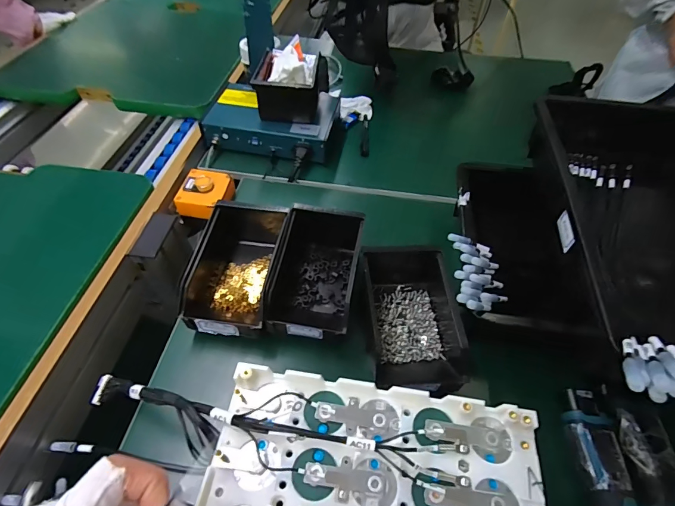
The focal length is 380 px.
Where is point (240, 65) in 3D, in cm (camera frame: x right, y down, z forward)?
(-21.3, -41.3, 83.8)

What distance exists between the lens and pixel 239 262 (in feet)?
1.877

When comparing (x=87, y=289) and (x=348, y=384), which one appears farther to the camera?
(x=87, y=289)

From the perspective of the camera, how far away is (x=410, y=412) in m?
0.298

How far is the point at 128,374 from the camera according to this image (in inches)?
23.06

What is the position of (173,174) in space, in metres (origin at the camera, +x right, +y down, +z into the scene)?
(-0.270, -0.129, 0.626)

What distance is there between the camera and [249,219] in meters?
0.580

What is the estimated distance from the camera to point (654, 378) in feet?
0.897

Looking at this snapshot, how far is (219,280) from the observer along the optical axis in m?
0.532

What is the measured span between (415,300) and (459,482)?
27.4 centimetres

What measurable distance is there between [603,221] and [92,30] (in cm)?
126.5

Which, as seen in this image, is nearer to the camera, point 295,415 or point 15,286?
point 295,415

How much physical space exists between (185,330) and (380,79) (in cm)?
69.7

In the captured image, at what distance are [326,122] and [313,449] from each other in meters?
0.566

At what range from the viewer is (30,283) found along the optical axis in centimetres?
69.4

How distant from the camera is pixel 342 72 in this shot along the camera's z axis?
0.906m

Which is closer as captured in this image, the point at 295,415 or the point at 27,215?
the point at 295,415

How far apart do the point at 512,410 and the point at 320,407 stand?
145 mm

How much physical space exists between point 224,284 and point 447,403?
34.3cm

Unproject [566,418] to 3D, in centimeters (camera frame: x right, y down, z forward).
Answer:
(24.9, 18.0, 41.4)

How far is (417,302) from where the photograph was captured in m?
0.522

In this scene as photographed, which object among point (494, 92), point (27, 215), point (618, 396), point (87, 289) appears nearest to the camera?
point (618, 396)

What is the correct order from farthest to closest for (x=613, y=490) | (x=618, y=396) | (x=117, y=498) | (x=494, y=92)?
1. (x=494, y=92)
2. (x=618, y=396)
3. (x=613, y=490)
4. (x=117, y=498)
